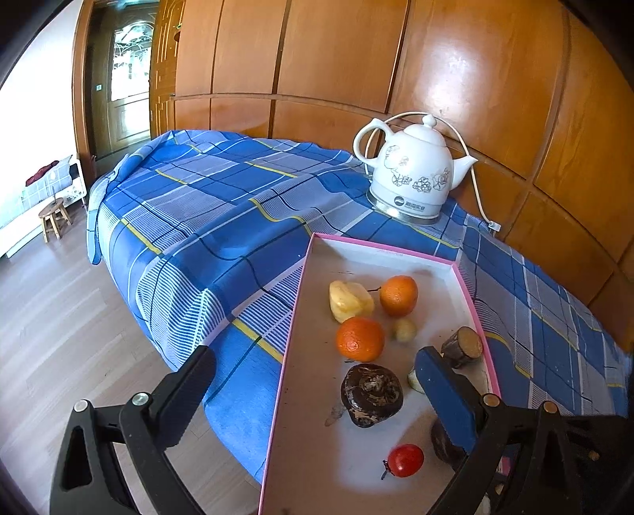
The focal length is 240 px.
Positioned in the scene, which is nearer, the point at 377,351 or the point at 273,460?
the point at 273,460

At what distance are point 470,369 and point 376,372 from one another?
11.6 cm

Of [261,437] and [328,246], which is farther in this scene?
[328,246]

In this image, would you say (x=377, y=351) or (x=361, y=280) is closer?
(x=377, y=351)

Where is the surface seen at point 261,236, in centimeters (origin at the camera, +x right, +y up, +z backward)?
(-6.2, 4.6, -27.5)

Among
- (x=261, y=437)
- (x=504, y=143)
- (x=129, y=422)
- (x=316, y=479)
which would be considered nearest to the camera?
(x=129, y=422)

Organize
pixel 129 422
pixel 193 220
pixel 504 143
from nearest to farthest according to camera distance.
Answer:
pixel 129 422 → pixel 193 220 → pixel 504 143

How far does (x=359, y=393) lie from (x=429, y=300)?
0.16m

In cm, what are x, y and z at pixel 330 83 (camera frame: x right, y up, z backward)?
(4.2, 52.4, -51.0)

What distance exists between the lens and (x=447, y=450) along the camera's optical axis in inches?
4.94

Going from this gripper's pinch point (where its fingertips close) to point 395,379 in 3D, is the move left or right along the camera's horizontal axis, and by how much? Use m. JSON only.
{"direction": "right", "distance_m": 0.061}

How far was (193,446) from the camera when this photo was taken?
1.693 feet

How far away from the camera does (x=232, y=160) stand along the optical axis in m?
0.53

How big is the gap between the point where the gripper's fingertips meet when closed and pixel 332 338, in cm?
8.5

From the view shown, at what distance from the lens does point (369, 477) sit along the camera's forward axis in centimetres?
12.6

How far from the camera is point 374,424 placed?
0.15m

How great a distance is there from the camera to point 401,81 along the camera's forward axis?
0.41 meters

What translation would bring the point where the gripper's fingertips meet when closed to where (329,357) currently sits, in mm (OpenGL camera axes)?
(12, -33, -67)

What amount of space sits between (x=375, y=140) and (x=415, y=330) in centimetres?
52.5

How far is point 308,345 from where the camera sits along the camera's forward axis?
0.20m

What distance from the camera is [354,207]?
15.95 inches

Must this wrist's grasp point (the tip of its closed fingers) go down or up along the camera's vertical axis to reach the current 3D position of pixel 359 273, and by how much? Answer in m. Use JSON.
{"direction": "up", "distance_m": 0.038}

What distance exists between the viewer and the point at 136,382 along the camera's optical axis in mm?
574

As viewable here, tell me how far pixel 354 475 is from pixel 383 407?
2.23 inches

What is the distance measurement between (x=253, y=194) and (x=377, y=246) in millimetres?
245

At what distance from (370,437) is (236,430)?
103 mm

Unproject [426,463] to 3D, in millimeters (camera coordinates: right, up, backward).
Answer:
(87, -146, -132)
